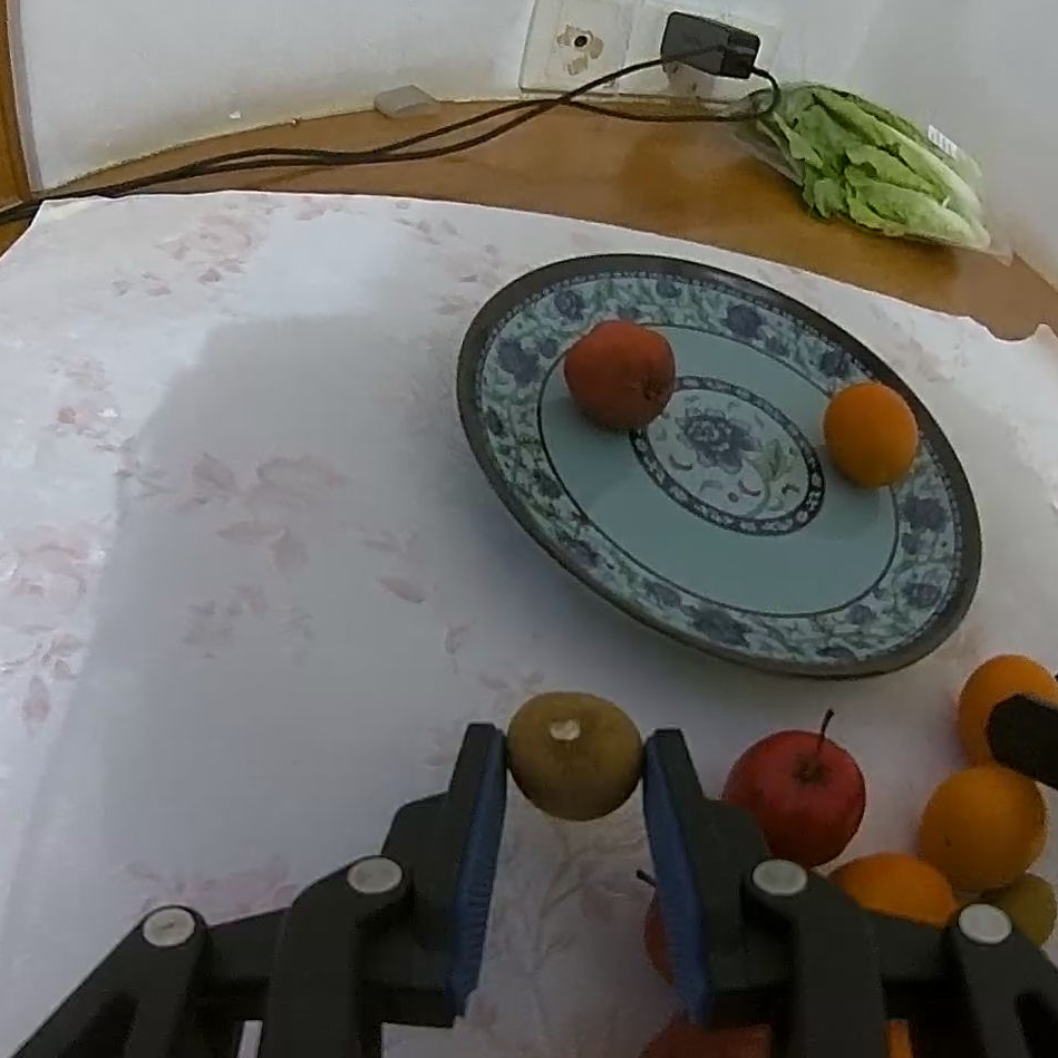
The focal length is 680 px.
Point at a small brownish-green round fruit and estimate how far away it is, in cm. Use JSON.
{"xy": [573, 747], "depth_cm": 11.3}
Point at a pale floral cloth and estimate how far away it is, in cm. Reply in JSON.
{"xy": [158, 581], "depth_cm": 14.6}
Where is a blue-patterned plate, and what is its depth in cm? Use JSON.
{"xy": [716, 521], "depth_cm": 19.1}
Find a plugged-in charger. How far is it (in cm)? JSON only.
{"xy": [716, 48], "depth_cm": 36.7}
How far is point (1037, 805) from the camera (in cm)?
13.3
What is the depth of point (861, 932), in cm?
6.6
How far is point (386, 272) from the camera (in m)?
0.241
